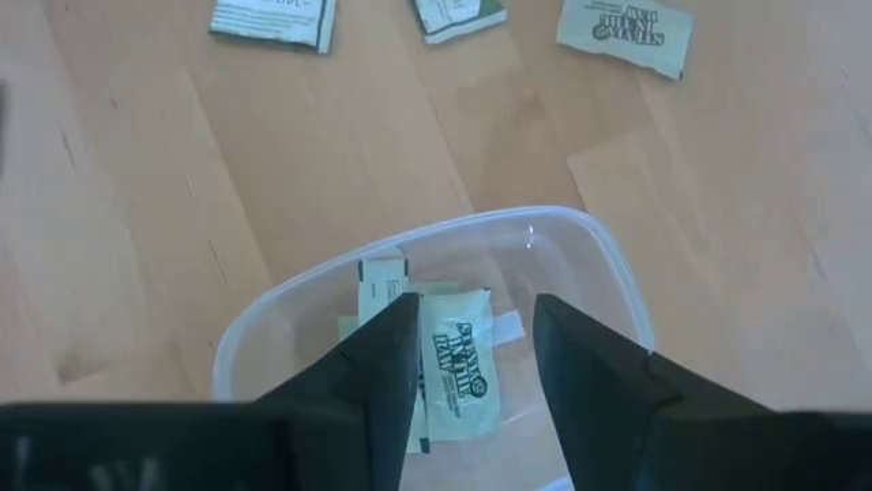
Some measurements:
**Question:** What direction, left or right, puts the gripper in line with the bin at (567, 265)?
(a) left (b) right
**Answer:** b

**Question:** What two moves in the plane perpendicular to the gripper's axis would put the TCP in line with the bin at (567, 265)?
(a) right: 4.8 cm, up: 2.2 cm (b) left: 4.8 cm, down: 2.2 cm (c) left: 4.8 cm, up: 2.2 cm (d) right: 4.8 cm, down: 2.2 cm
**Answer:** d

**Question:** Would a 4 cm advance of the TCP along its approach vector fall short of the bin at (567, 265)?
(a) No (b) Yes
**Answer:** b

